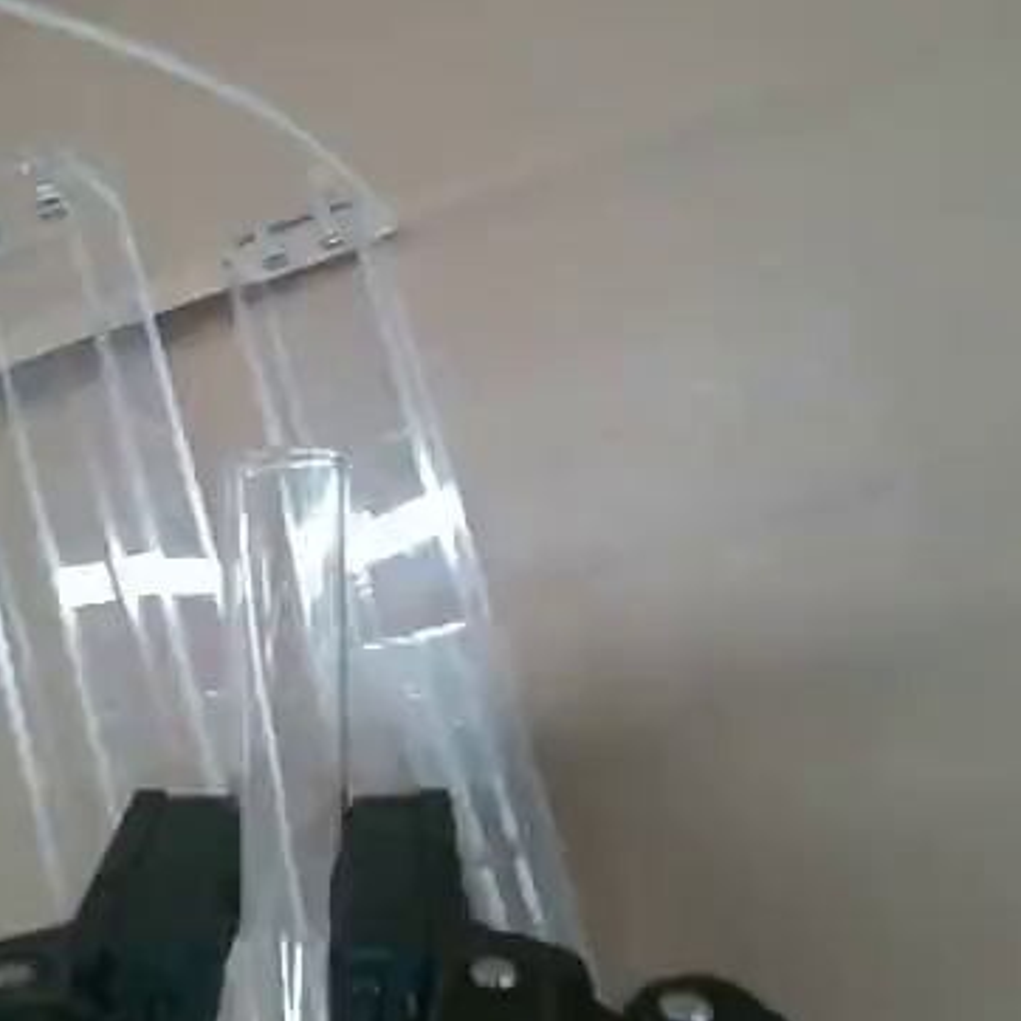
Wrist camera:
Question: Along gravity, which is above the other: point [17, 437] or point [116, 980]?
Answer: point [116, 980]

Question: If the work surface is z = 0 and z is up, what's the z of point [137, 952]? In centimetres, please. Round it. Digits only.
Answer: 23

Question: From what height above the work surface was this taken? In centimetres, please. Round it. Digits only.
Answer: 33

